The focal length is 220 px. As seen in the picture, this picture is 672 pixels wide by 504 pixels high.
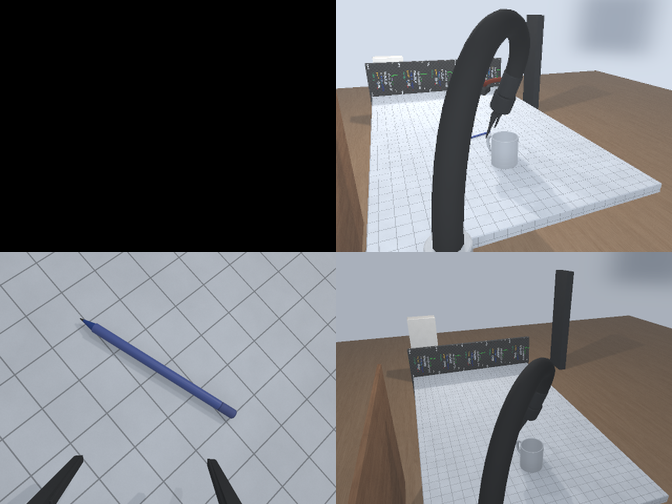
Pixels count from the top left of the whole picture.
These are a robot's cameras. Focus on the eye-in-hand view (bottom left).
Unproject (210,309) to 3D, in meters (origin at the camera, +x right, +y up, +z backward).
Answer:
(0.037, 0.058, -0.190)

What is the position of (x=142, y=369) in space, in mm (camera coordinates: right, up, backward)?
(-20, 7, -175)

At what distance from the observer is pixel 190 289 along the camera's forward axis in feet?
0.627

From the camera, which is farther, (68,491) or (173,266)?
(173,266)

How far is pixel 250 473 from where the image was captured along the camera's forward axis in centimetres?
17.1

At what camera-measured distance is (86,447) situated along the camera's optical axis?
0.161m

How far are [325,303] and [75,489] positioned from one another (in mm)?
261

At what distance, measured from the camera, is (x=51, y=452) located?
0.158 meters

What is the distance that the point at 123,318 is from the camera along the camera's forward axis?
18.0cm

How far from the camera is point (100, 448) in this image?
0.531 ft

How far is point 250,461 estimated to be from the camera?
0.566 ft

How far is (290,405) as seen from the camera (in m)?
0.184

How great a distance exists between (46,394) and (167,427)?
0.093 meters

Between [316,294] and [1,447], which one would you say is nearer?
[1,447]

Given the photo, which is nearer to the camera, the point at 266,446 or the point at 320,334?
the point at 266,446

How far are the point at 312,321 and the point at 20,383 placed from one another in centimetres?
24.7

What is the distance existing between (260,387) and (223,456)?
6.4cm
